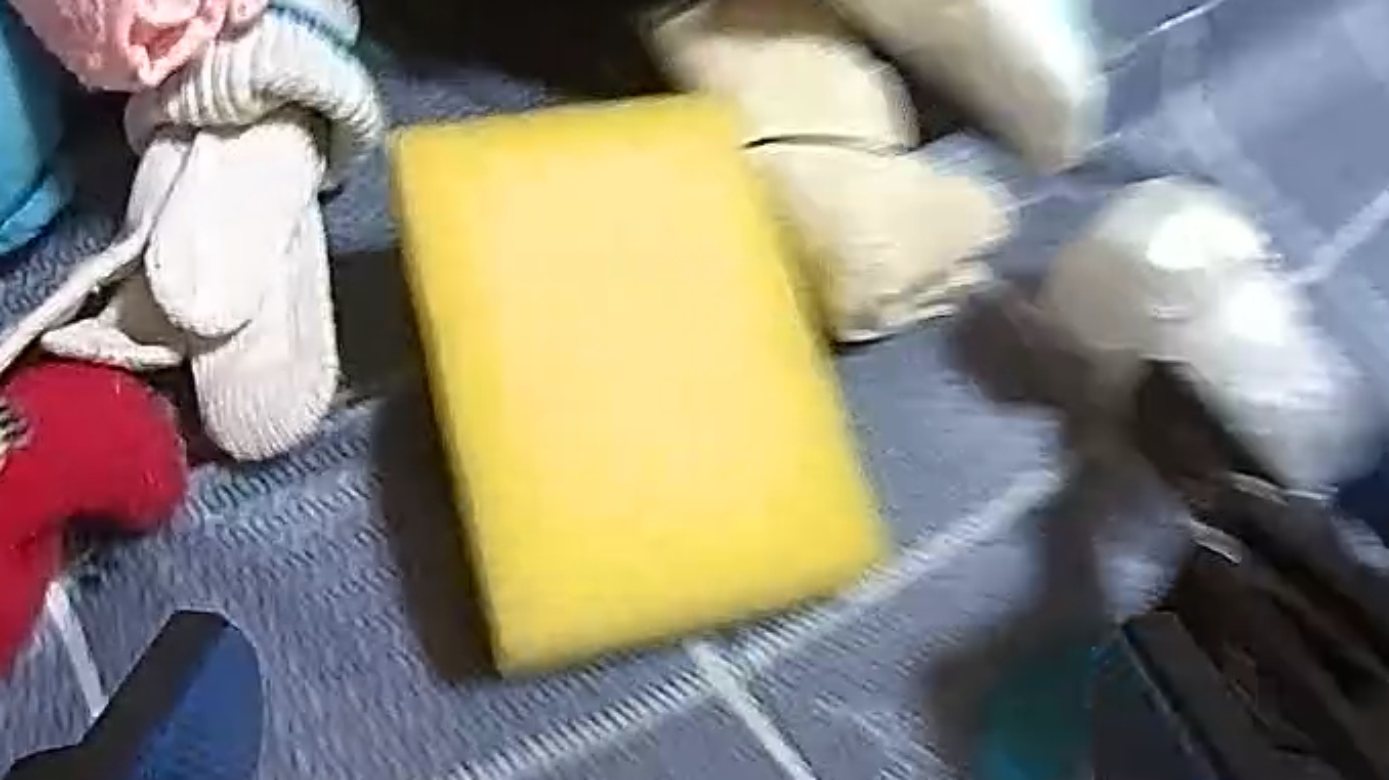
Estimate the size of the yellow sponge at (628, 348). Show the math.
Real span ~ 10.0 cm
Edges: (568, 107), (698, 629)
Span in the image = sqrt((698 - 568)**2 + (629 - 107)**2) = 538 px
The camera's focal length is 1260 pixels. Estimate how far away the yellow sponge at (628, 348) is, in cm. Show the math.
Depth = focal length * real span / span in the image = 1260 * 10.0 / 538 = 23.4 cm
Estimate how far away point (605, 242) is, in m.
0.228
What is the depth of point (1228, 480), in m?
0.213
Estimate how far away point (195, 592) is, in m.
0.213
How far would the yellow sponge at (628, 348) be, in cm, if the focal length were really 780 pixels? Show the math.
Depth = focal length * real span / span in the image = 780 * 10.0 / 538 = 14.5 cm
